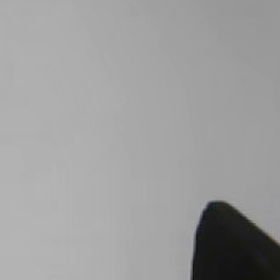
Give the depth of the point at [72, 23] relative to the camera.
46.6 cm.
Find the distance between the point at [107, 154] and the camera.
40.0 cm.
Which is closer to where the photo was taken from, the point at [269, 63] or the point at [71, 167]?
The point at [71, 167].
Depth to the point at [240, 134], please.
42.1 cm.
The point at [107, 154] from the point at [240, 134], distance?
9.3 cm.
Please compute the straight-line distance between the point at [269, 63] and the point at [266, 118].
5.2 cm.
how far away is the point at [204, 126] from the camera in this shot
42.1 cm.
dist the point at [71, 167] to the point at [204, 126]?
9.8 cm.
